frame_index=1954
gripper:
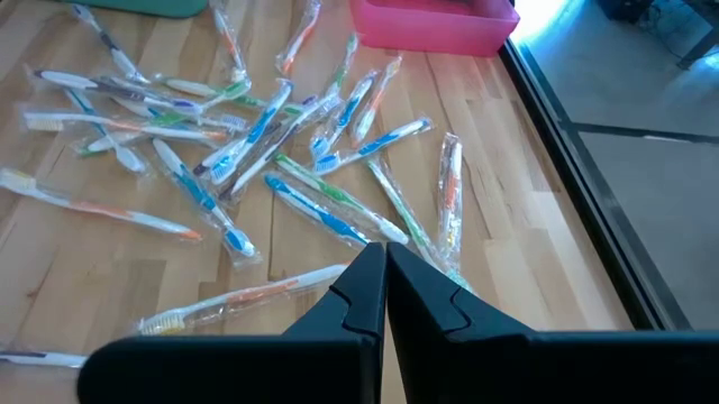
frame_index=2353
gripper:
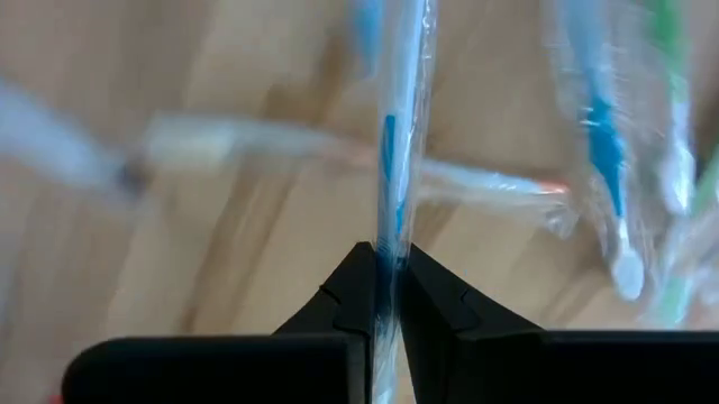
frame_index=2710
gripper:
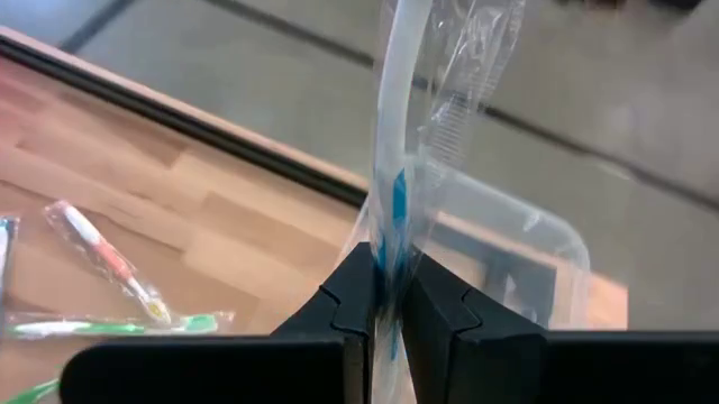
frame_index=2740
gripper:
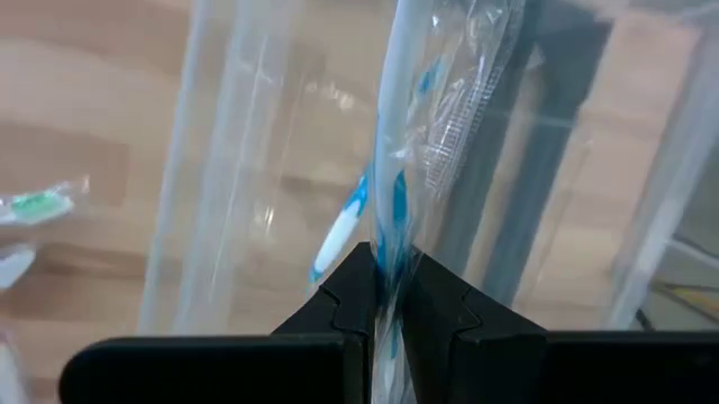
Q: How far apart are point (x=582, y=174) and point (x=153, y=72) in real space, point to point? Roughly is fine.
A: 337mm.
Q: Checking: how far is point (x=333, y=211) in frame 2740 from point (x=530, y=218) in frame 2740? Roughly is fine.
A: 165mm.
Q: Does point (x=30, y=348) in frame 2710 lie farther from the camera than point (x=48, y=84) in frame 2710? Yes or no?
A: No.
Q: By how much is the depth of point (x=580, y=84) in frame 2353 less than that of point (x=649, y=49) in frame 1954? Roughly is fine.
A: 2539mm.
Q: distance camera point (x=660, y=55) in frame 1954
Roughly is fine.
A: 2665mm.
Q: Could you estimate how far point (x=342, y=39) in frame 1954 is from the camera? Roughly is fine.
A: 555mm.
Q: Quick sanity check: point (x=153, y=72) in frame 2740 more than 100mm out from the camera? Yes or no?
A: Yes.
